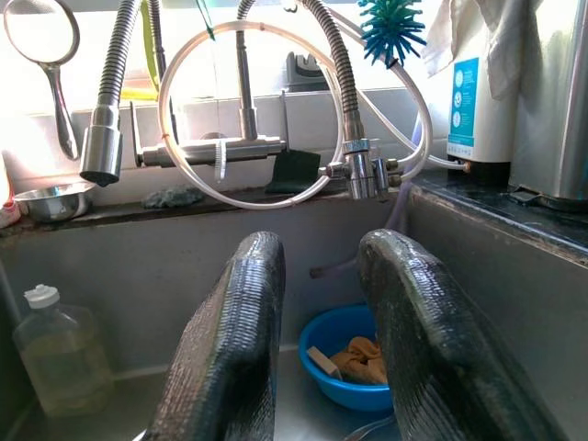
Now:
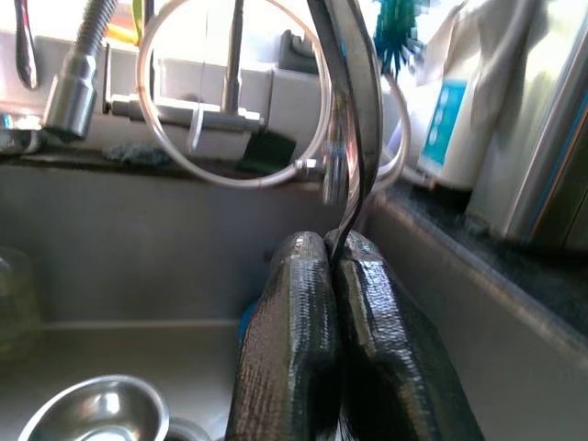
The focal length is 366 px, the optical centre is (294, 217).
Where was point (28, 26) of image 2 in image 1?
[65, 106]
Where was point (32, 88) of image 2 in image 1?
[74, 158]
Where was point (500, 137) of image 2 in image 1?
[527, 100]
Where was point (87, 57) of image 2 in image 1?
[110, 106]
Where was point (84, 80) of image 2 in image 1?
[110, 126]
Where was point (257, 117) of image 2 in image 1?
[277, 139]
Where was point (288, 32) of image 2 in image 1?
[291, 54]
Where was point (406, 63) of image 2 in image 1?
[409, 52]
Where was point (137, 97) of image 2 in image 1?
[164, 144]
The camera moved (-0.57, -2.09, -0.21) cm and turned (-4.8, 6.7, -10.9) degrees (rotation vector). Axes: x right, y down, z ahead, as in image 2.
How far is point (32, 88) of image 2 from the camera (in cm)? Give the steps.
Same point in image 1: (74, 158)
Lens distortion: small
Corrected for the turn = (74, 158) rotated by (4.8, -6.7, 10.9) degrees = (26, 70)
Parallax in y = 70 - 88 = -18 px
Pixels from centre = 70 - 217 = -147 px
Depth = (focal length * move down - pixels from centre * move ahead) / parallax = (366 * (-2.09) - (-147) * (-0.21)) / (-18) = (-764.94 - 30.87) / (-18) = -795.81 / (-18) = 44.2 cm
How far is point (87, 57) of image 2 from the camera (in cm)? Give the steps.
Same point in image 1: (110, 106)
Lens distortion: small
Corrected for the turn = (110, 106) rotated by (4.8, -6.7, 10.9) degrees = (76, 22)
Parallax in y = 22 - 57 = -35 px
Pixels from centre = 22 - 217 = -195 px
Depth = (focal length * move down - pixels from centre * move ahead) / parallax = (366 * (-2.09) - (-195) * (-0.21)) / (-35) = (-764.94 - 40.95) / (-35) = -805.89 / (-35) = 23.0 cm
